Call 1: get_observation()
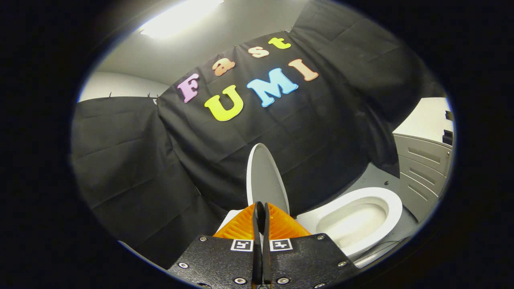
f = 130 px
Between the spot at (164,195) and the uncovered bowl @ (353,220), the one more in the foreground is the uncovered bowl @ (353,220).
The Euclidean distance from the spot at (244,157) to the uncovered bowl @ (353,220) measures 893 millimetres.
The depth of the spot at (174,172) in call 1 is 929 millimetres.
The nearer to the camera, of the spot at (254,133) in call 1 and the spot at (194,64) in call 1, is the spot at (254,133) in call 1.
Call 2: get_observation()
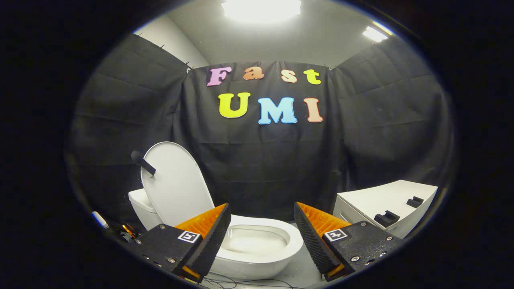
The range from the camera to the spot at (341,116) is 1146 millimetres.
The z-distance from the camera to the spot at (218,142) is 1162 millimetres.
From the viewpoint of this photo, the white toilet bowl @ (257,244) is 418 millimetres away.
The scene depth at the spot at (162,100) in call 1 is 981 millimetres.
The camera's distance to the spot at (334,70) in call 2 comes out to 1134 millimetres.
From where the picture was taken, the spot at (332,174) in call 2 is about 1165 millimetres away.
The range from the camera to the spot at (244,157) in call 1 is 1046 millimetres.
